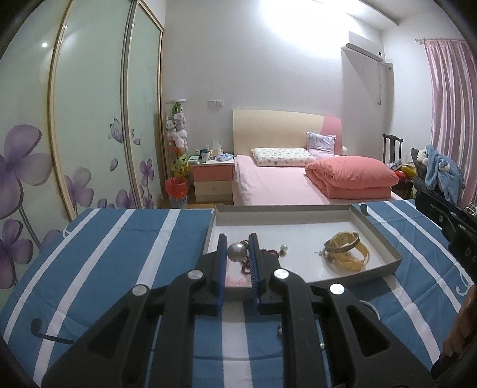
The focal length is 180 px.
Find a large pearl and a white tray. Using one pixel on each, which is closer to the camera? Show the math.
Large pearl: pixel (235, 251), depth ≈ 12.1 cm
White tray: pixel (303, 228), depth ≈ 35.8 cm
Compare the depths: 12.1 < 35.8
Answer: large pearl
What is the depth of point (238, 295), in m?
0.202
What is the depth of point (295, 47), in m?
1.707
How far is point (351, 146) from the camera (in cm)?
227.7
